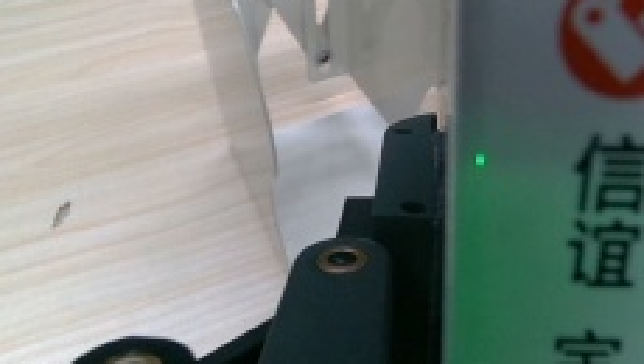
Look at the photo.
sensor-to-point (x=376, y=354) distance: 62 mm
depth reading for point (x=592, y=43): 39 mm
nearest to cam (point (x=289, y=340)|point (x=9, y=222)): Point (x=289, y=340)
distance point (x=376, y=354) to point (x=60, y=23): 417 mm
estimated depth of point (x=60, y=23): 422 mm
point (x=315, y=329) distance from lens: 67 mm
